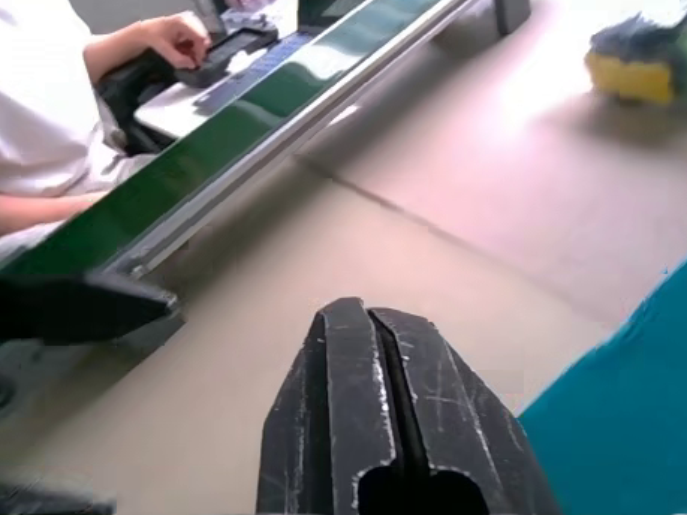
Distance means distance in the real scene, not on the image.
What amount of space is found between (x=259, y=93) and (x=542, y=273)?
24.9 cm

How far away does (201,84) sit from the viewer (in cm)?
90.9

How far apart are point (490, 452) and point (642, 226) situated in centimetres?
32.6

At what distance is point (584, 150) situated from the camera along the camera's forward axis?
0.413m

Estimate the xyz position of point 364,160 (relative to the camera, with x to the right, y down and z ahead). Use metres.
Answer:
(0.017, -0.080, 0.499)

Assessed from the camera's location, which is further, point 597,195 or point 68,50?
point 68,50

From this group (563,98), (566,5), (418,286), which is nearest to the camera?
(418,286)

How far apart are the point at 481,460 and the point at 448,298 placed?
0.979ft

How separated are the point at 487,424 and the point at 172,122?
0.875m

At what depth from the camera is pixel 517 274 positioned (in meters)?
0.352

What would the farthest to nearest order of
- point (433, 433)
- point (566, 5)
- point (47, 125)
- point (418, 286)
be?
point (47, 125) → point (566, 5) → point (418, 286) → point (433, 433)

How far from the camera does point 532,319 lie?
0.324 meters

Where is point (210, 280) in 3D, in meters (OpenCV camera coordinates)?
(-0.101, 0.018, 0.445)

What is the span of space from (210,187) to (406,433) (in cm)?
34.2

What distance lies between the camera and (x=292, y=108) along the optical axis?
0.427 metres

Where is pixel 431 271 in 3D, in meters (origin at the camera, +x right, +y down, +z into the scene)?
(0.056, 0.009, 0.379)

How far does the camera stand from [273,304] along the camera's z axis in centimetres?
40.5

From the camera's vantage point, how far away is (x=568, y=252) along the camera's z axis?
0.352 meters

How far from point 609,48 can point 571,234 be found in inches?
6.30

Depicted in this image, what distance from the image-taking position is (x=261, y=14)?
3.230ft

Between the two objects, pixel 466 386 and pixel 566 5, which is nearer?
pixel 466 386

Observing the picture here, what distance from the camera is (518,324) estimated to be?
32.4cm

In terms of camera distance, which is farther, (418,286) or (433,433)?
(418,286)
